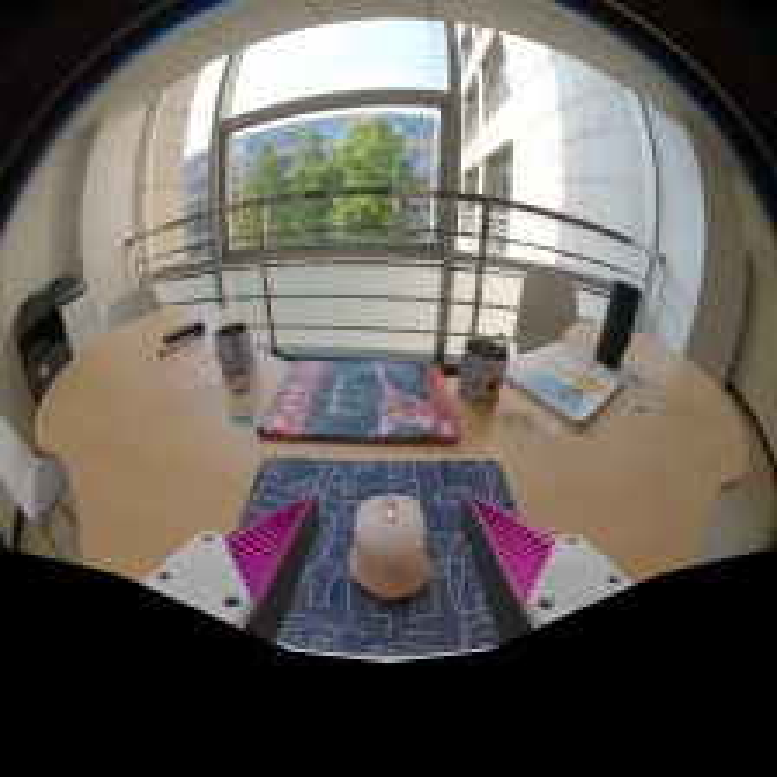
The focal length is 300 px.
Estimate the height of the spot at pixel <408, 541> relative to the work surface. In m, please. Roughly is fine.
0.04
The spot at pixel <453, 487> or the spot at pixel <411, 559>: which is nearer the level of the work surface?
spot at pixel <453, 487>
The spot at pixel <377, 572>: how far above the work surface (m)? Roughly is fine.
0.03
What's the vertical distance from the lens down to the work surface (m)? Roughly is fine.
0.29
